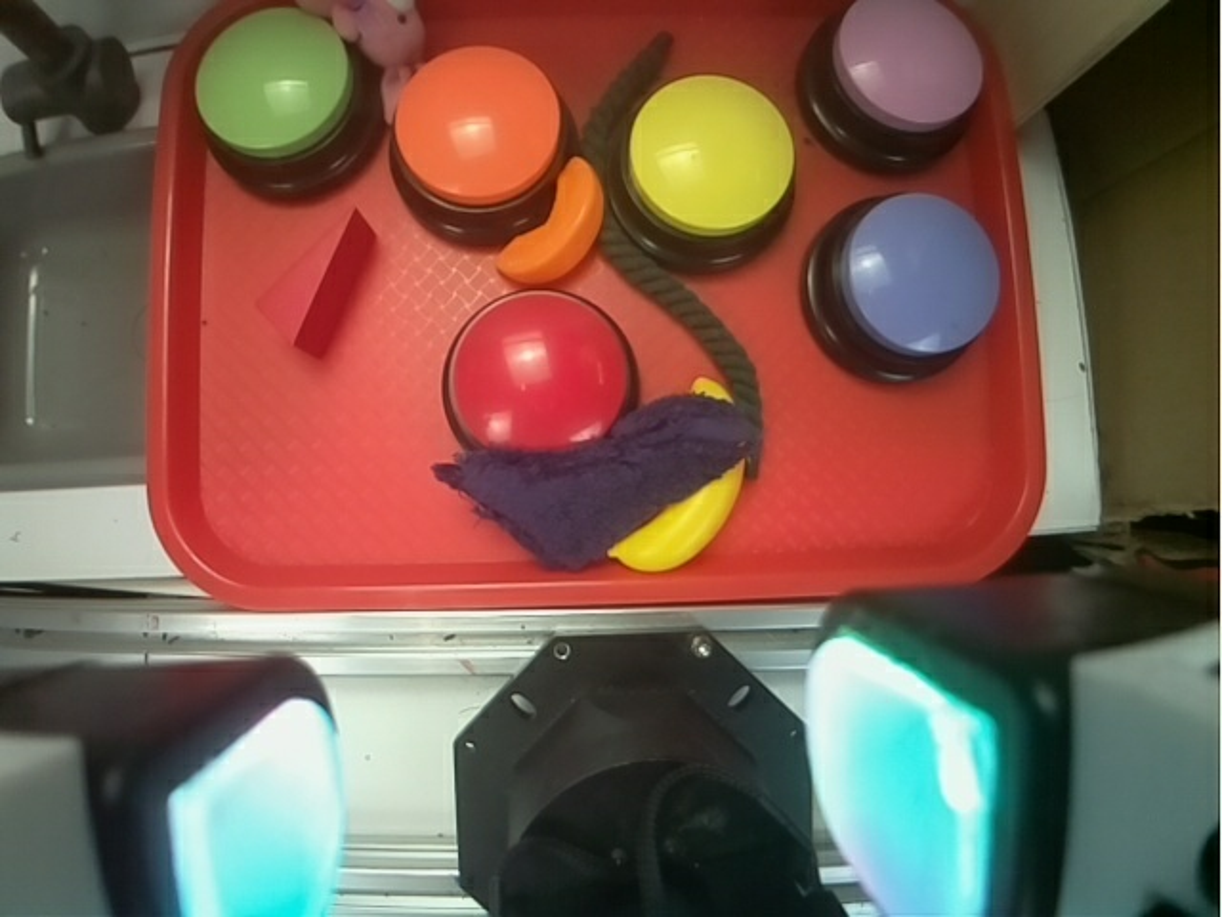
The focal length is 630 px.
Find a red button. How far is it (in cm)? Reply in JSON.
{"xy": [539, 369], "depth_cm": 25.4}
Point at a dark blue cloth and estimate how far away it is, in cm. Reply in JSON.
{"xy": [594, 478], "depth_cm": 24.5}
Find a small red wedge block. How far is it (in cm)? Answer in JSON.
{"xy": [321, 285], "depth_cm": 26.5}
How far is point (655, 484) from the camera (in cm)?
25.1
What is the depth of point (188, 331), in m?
0.284
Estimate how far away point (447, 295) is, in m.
0.291
